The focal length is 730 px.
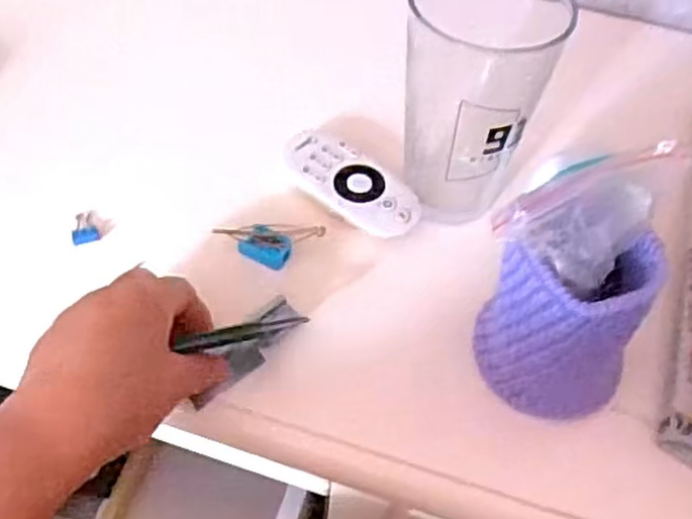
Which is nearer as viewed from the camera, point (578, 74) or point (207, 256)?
point (207, 256)

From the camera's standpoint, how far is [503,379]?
390 millimetres

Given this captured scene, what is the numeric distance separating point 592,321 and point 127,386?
0.21m

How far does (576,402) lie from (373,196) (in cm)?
17.6

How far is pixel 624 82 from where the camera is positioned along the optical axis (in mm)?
579

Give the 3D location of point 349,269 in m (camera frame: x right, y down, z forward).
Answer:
(0.002, 0.006, 0.445)

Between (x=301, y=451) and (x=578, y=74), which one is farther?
(x=578, y=74)

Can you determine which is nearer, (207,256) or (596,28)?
(207,256)

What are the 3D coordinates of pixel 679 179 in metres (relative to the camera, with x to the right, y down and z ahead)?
(0.223, -0.054, 0.488)

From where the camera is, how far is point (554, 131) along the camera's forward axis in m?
0.55

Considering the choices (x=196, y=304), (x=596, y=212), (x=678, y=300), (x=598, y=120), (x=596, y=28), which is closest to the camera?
(x=596, y=212)

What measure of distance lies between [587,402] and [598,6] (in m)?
0.40

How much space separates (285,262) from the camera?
0.45m

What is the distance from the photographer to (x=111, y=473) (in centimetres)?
62.4

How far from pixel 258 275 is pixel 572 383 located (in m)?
0.19

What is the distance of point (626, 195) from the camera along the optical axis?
12.82 inches

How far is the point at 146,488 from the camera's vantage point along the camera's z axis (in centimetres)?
63.5

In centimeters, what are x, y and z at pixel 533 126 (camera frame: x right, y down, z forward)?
(14.2, -10.1, 55.3)

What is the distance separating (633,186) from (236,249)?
0.23 m

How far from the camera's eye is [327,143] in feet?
1.61

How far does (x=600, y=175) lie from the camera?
32.3 cm

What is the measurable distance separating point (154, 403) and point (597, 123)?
38.6 centimetres

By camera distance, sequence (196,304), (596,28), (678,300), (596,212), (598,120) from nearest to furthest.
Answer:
(596,212) < (196,304) < (678,300) < (598,120) < (596,28)
